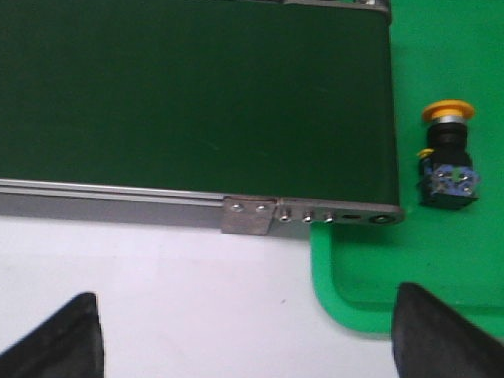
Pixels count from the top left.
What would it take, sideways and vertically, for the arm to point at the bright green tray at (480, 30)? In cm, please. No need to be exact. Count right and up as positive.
20, 5
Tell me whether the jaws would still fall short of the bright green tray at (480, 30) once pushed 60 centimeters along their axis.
nope
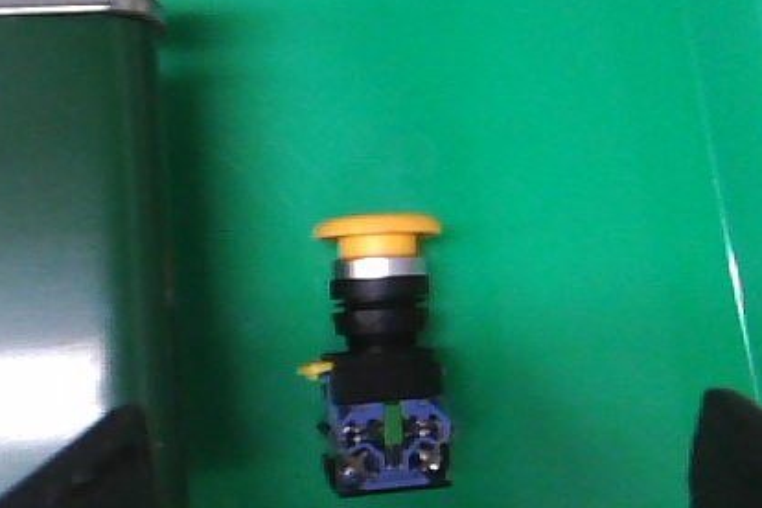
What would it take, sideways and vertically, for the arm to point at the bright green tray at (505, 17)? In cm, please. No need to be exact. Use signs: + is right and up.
3, 3
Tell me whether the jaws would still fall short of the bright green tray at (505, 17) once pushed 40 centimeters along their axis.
nope
